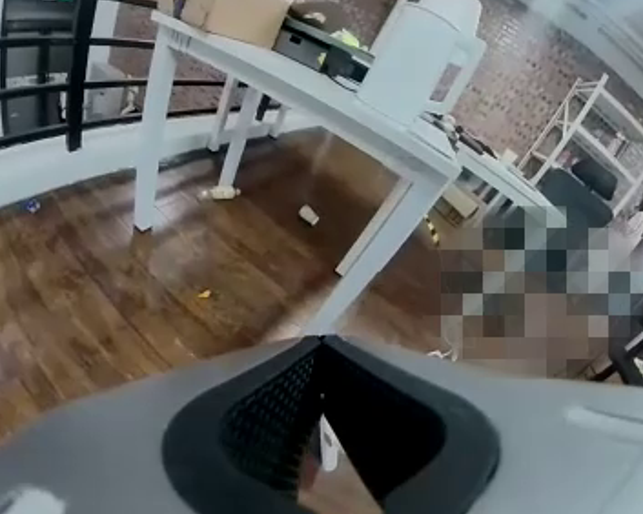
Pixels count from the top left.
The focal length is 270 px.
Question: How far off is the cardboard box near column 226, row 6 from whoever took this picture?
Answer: Measured from the camera, the cardboard box near column 226, row 6 is 40.6cm away.

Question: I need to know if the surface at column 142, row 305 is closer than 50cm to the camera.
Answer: no

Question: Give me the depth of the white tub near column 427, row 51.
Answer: From the viewpoint of this photo, the white tub near column 427, row 51 is 41.8cm away.

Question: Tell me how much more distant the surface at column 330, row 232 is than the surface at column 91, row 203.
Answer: The front-to-back separation from the surface at column 91, row 203 back to the surface at column 330, row 232 is 61.8cm.

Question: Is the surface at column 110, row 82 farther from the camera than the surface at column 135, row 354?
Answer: yes

